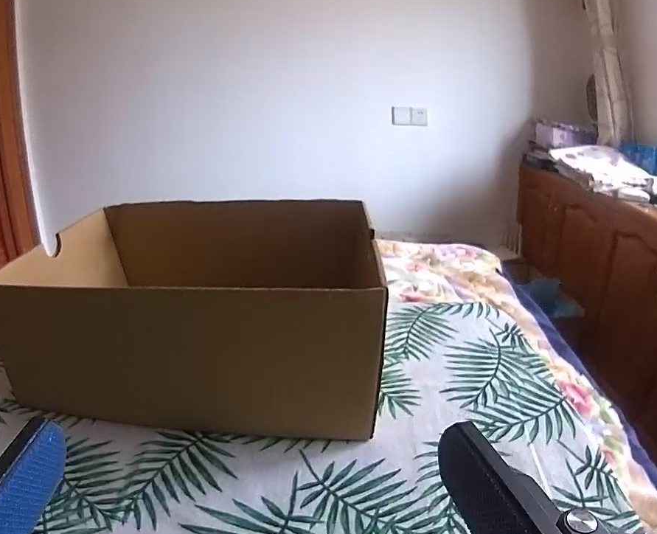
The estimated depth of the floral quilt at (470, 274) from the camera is 1278 millimeters.
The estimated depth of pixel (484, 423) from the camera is 330 millimeters.
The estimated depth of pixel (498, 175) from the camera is 2142 millimeters.
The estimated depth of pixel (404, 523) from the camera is 244 millimeters.
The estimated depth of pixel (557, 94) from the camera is 1993 millimeters.
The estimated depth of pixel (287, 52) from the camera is 1905 millimeters.
